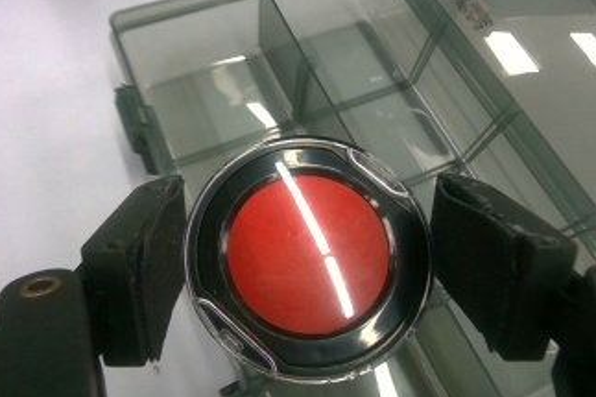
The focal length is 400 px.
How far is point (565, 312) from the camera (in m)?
0.069
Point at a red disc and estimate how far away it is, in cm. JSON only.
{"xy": [309, 244], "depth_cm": 9.1}
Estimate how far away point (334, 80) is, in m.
0.203
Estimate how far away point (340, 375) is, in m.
0.084
